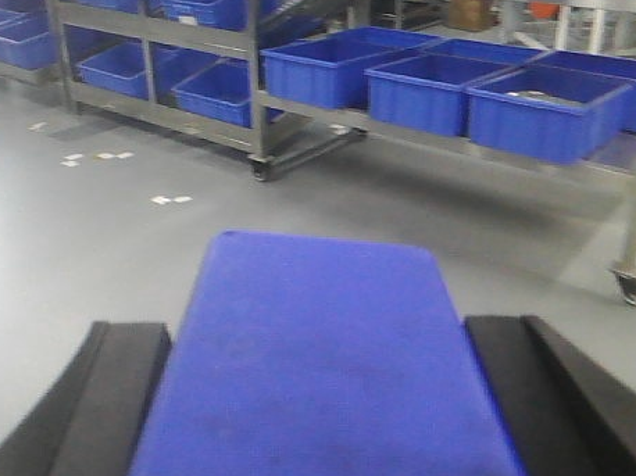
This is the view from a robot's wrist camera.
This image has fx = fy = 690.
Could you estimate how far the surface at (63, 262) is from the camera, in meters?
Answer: 2.17
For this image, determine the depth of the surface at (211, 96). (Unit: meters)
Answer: 3.05
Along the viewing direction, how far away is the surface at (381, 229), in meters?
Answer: 2.36
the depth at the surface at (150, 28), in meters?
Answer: 2.86
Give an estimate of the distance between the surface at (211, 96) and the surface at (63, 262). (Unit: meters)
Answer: 1.18
